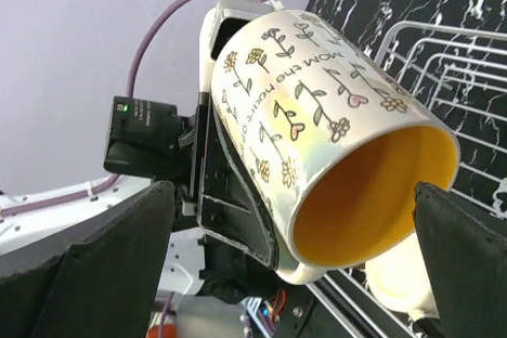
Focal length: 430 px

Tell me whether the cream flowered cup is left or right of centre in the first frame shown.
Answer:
right
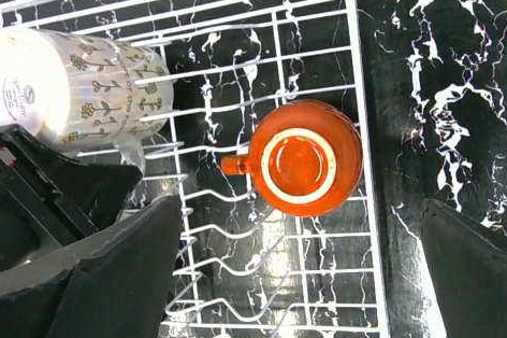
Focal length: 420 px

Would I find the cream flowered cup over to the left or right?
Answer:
left
